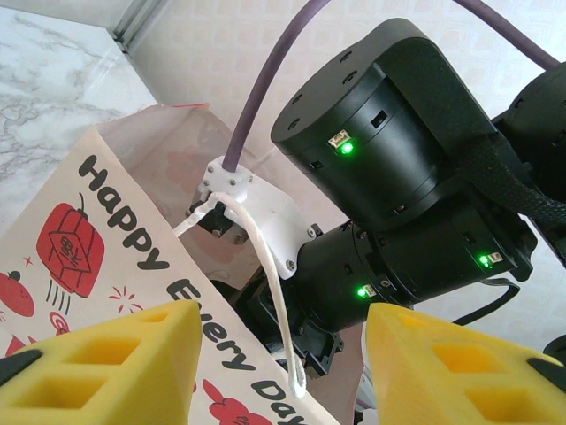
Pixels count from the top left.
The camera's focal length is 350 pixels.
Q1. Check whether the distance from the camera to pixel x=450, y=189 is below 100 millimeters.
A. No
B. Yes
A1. A. No

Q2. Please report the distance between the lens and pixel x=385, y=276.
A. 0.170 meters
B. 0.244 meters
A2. A. 0.170 meters

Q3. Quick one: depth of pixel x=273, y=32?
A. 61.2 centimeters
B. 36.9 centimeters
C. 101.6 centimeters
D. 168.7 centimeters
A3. A. 61.2 centimeters

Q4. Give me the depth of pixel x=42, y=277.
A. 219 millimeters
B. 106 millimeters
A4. A. 219 millimeters

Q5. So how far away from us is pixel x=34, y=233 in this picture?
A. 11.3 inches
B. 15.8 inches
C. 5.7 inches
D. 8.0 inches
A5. D. 8.0 inches

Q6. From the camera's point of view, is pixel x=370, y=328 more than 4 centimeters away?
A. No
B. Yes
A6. B. Yes

